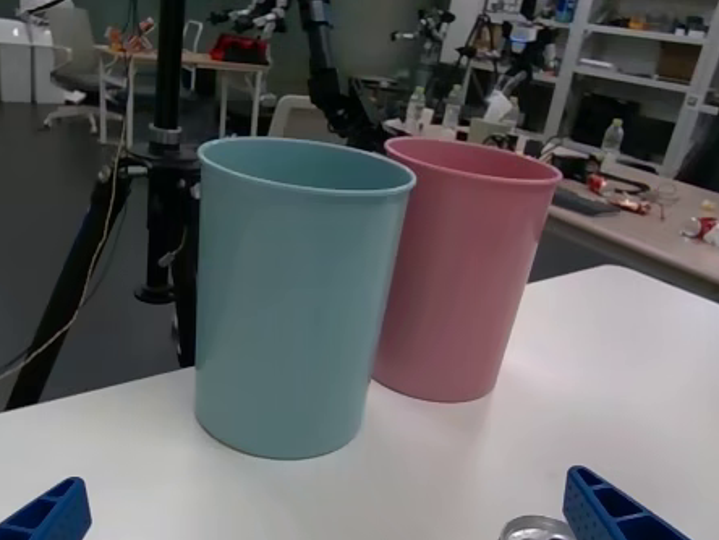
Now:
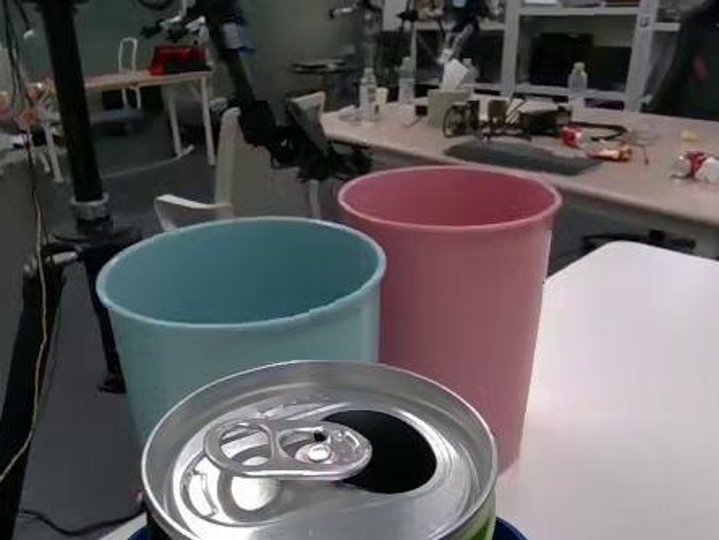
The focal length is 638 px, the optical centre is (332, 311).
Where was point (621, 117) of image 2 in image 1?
[647, 177]
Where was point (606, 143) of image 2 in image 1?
[628, 196]
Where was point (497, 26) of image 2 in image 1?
[550, 79]
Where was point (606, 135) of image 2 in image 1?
[630, 189]
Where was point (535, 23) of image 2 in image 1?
[587, 82]
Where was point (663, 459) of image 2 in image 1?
[609, 416]
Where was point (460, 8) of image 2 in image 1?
[517, 54]
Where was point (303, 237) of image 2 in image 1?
[353, 163]
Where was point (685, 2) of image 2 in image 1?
out of view
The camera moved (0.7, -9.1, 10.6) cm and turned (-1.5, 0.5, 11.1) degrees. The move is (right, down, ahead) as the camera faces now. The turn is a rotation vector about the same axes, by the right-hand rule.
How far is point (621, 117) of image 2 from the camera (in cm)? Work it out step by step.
In image 1: (647, 177)
Lens distortion: small
Corrected for the turn = (647, 177) rotated by (1.5, -0.5, -11.1) degrees = (609, 102)
Shift in y = 102 - 117 = -15 px
Pixels from centre = 102 - 311 = -209 px
Depth = (focal length * move down - pixels from centre * move ahead) / shift = (638 * (-9.1) - (-209) * 10.6) / (-15) = (-5805.8 - (-2215.4)) / (-15) = -3590.4 / (-15) = 239.4 cm
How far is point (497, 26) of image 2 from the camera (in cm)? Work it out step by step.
In image 1: (550, 79)
Lens distortion: small
Corrected for the turn = (550, 79) rotated by (1.5, -0.5, -11.1) degrees = (495, 23)
Shift in y = 23 - 26 = -3 px, too small to triangulate
Estimated depth ~ 719.6 cm
